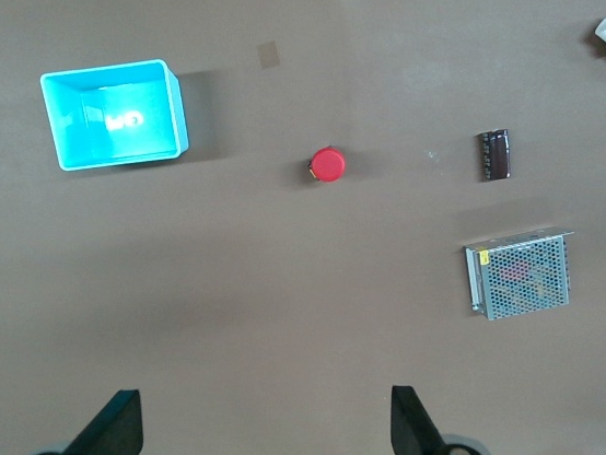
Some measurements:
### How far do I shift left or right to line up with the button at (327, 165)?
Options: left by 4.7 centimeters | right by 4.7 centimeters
right by 4.7 centimeters

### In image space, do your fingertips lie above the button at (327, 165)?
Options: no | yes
no

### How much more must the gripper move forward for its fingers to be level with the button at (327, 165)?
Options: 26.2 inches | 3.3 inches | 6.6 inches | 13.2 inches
13.2 inches

